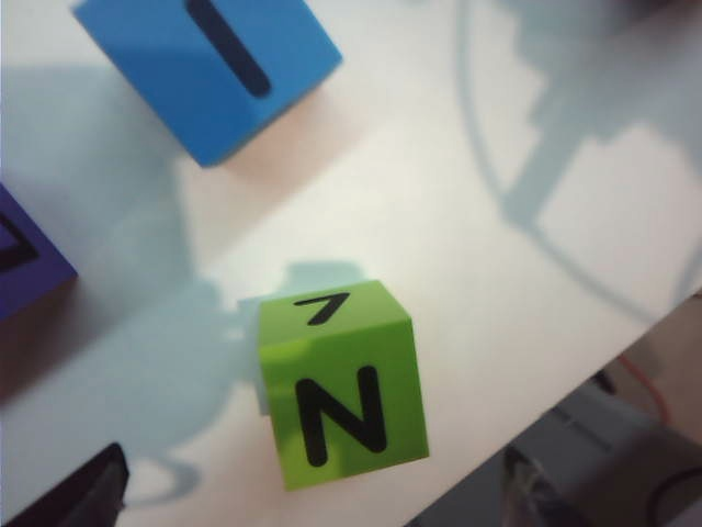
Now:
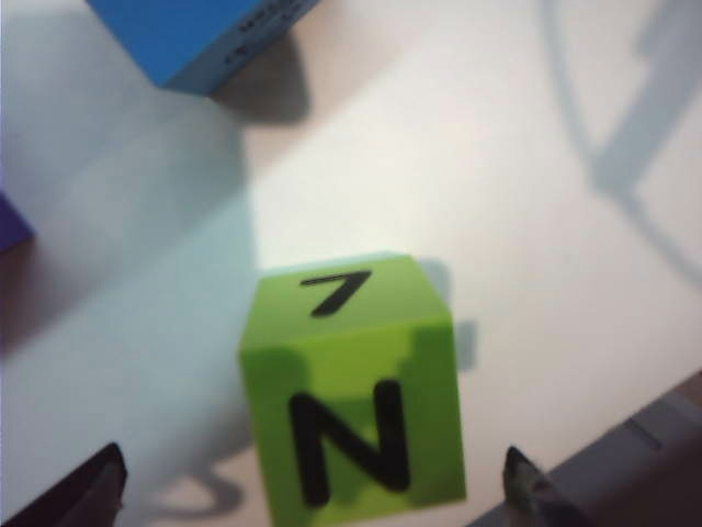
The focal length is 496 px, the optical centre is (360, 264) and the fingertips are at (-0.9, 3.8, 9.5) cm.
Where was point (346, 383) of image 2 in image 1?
[337, 370]
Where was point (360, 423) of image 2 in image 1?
[348, 399]
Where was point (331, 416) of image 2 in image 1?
[327, 394]
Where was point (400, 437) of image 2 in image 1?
[378, 409]
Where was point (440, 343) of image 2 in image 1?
[404, 337]
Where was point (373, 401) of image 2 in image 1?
[357, 382]
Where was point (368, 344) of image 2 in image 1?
[352, 340]
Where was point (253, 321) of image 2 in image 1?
[263, 330]
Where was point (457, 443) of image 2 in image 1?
[420, 412]
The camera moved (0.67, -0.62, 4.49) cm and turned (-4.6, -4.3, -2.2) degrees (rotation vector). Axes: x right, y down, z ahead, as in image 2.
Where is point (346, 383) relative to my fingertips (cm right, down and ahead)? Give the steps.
In image 1: (337, 370)
Lens distortion: small
With the camera's turn undone = (337, 370) rotated by (4.6, 4.3, 2.2) degrees = (371, 329)
Shift in y = 329 - 383 = -54 px
Pixels from centre = 329 - 264 = 65 px
Depth = (focal length * move down - pixels from centre * move ahead) / shift = (496 * (-0.62) - 65 * 4.49) / (-54) = (-307.52 - 291.85) / (-54) = -599.37 / (-54) = 11.1 cm
Right of the camera = (x - centre x) * depth / focal length = (346 - 360) * 11.1 / 496 = -0.3 cm
Down from the camera = (y - centre y) * depth / focal length = (383 - 264) * 11.1 / 496 = 2.7 cm
From the fingertips = (right, down, depth) - fingertips = (-0.3, 2.7, 11.1) - (-0.9, 3.8, 9.5) = (0.6, -1.1, 1.6) cm
Between the fingers? no
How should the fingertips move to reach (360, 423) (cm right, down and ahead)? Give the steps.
In image 1: (348, 399)
Lens distortion: small
With the camera's turn undone = (348, 399) rotated by (4.6, 4.3, 2.2) degrees = (381, 357)
Shift in y = 357 - 423 = -66 px
Pixels from centre = 357 - 264 = 93 px
Depth = (focal length * move down - pixels from centre * move ahead) / shift = (496 * (-0.62) - 93 * 4.49) / (-66) = (-307.52 - 417.57) / (-66) = -725.09 / (-66) = 11.0 cm
Right of the camera = (x - centre x) * depth / focal length = (360 - 360) * 11.0 / 496 = 0.0 cm
Down from the camera = (y - centre y) * depth / focal length = (423 - 264) * 11.0 / 496 = 3.5 cm
From the fingertips = (right, down, depth) - fingertips = (0.0, 3.5, 11.0) - (-0.9, 3.8, 9.5) = (0.9, -0.3, 1.5) cm
Between the fingers? maybe
